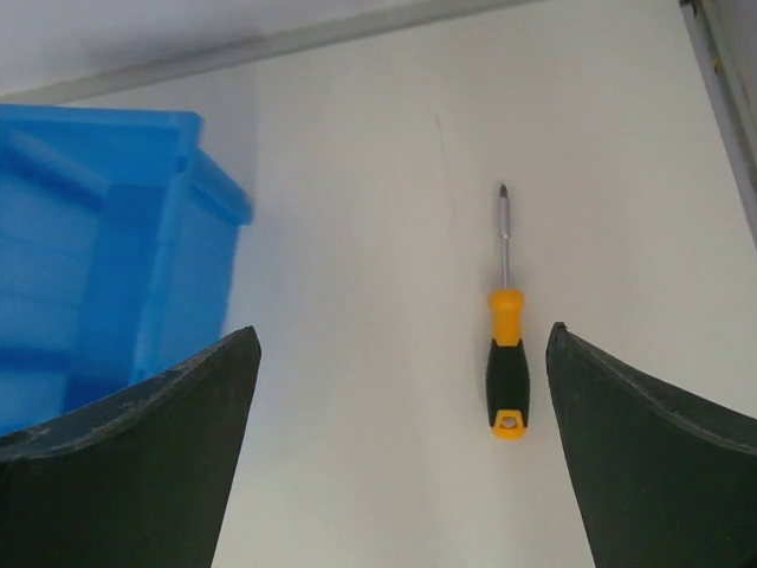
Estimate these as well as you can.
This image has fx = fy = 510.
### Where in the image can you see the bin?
(x=179, y=266)

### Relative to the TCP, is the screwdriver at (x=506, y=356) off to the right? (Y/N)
Y

